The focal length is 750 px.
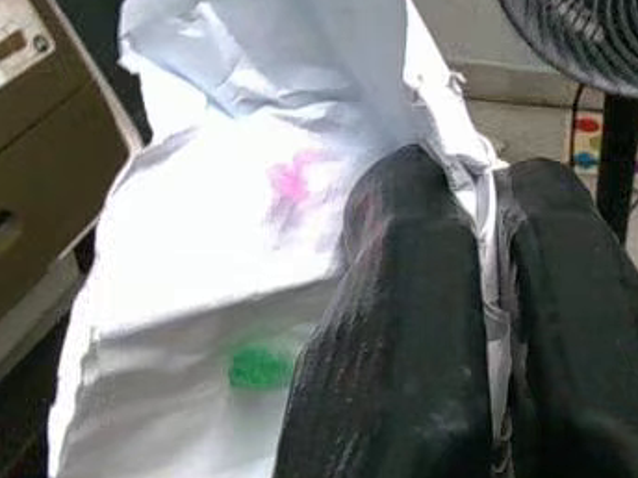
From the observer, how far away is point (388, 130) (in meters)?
0.12

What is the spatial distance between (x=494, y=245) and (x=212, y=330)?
0.04 m

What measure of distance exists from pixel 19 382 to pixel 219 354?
1.687 feet

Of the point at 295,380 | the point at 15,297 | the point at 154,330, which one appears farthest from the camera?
the point at 15,297

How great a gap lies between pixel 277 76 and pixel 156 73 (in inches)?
0.92

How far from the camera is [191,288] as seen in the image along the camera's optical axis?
0.11 m

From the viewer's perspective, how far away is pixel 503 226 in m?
0.08

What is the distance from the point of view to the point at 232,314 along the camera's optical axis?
10.8cm

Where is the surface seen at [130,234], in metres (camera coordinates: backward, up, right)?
(-0.121, 0.001, -0.029)

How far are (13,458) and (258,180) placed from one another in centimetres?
52.2

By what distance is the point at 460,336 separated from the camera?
6.2cm

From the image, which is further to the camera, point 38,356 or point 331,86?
point 38,356

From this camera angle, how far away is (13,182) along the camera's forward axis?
522mm

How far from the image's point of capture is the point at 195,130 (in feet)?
0.44

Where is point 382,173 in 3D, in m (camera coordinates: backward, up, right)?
(-0.092, 0.008, 0.008)

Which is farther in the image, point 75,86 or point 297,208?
point 75,86

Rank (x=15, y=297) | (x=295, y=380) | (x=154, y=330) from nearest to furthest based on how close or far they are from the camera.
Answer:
(x=295, y=380) → (x=154, y=330) → (x=15, y=297)

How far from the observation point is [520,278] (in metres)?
0.07

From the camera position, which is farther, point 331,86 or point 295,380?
point 331,86

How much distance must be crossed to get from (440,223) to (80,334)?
0.06m

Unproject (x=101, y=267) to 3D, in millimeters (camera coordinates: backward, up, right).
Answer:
(-116, -4, -31)

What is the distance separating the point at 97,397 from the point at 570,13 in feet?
1.73

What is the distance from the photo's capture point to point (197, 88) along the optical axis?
136 mm
